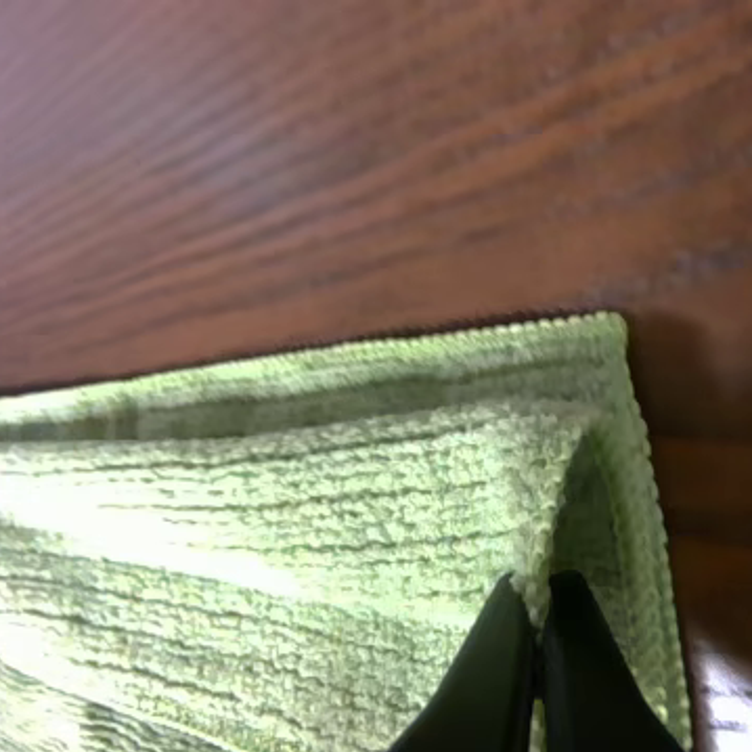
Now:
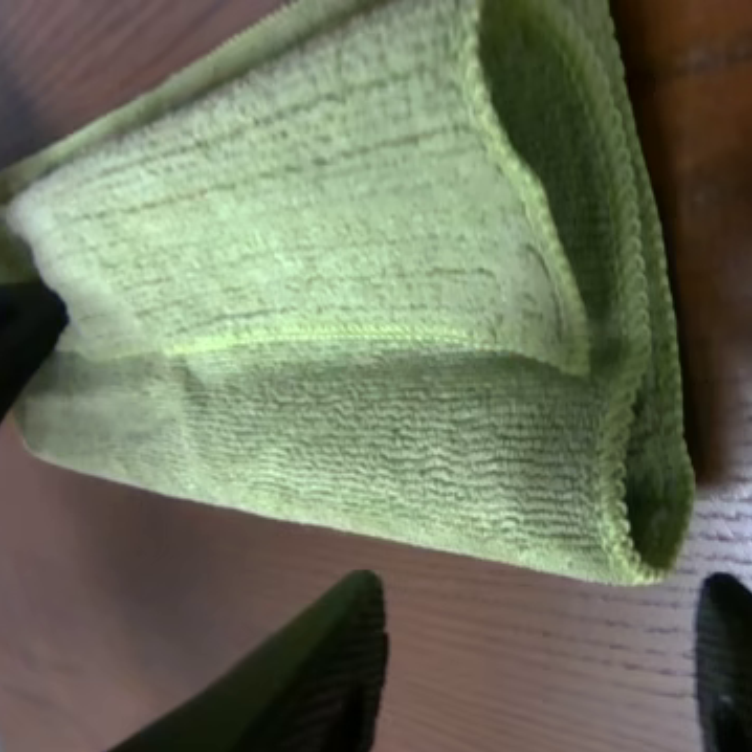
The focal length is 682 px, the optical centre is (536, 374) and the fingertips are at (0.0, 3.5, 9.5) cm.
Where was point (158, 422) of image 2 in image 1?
[42, 739]
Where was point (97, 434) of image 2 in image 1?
out of view
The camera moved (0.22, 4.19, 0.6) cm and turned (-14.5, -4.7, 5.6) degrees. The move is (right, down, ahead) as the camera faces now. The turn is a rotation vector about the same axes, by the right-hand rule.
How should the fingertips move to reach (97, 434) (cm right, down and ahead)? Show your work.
Same point in image 1: out of view, so can't triangulate
Depth: about 24.3 cm
Right of the camera: about -15.8 cm
Down from the camera: about 2.2 cm
From the fingertips = (right, down, depth) - fingertips = (-15.8, 2.2, 24.3) - (0.0, 3.5, 9.5) = (-15.8, -1.3, 14.8) cm
Between the fingers? no
